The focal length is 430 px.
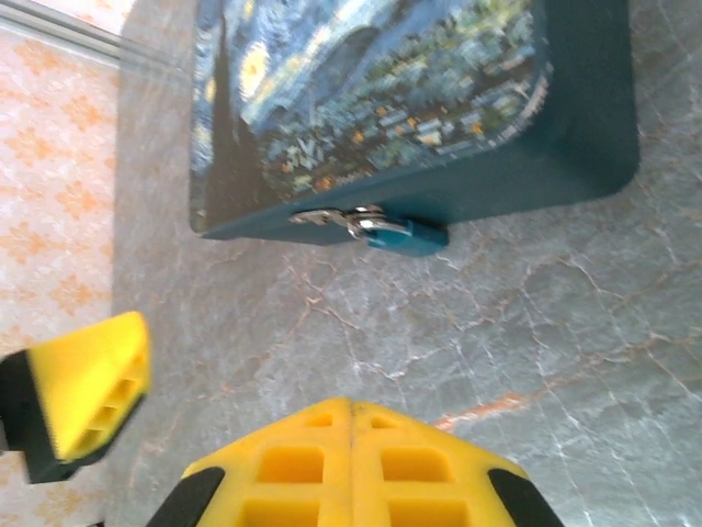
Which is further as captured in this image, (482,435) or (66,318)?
(66,318)

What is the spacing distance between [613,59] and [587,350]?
9.0 centimetres

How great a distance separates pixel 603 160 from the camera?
0.117 meters

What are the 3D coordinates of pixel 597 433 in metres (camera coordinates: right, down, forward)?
(0.079, 0.056, 0.138)

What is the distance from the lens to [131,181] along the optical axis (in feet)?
1.801

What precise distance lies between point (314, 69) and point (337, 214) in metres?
0.047

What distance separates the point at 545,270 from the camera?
0.154 metres

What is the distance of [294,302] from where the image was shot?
0.872 ft

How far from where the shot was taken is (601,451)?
13.7 centimetres

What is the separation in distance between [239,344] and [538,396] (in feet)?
0.719

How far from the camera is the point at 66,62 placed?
0.657m

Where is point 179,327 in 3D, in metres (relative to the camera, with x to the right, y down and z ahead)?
(-0.163, 0.063, 0.396)

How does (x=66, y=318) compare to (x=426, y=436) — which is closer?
(x=426, y=436)

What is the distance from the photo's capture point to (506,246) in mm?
166

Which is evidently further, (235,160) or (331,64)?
(235,160)

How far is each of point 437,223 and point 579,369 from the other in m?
0.076

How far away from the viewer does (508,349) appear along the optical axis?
0.534 ft
